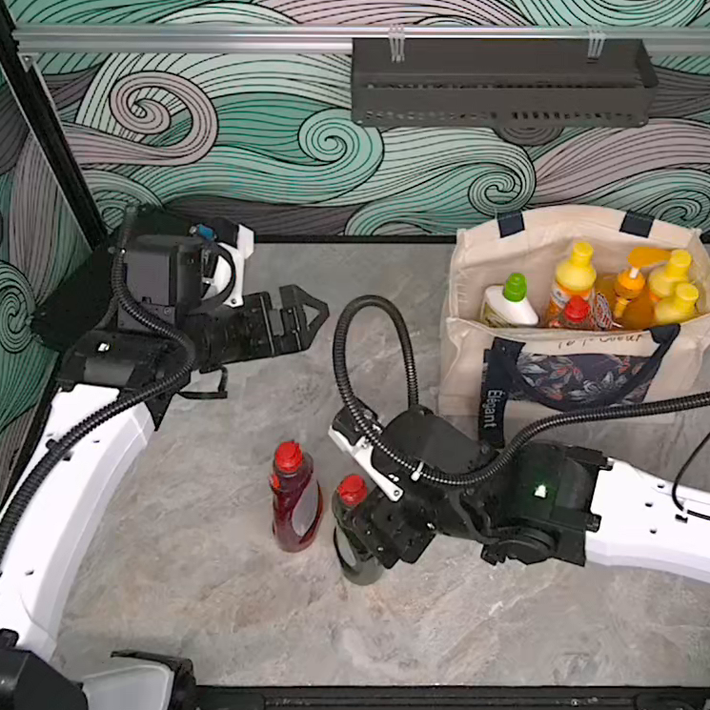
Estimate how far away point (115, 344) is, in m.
0.542
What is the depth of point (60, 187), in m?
1.148
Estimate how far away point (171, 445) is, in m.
0.978
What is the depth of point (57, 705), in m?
0.416
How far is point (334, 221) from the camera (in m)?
1.247
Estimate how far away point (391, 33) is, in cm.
95.3
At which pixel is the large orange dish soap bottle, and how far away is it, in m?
(633, 301), 0.926 m
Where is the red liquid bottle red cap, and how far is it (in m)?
(297, 506), 0.794 m
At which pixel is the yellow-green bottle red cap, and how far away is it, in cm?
(577, 315), 89.1 cm
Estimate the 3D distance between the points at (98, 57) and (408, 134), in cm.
47.5
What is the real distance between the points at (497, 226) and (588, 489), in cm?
48.6
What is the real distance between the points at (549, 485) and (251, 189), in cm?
86.6
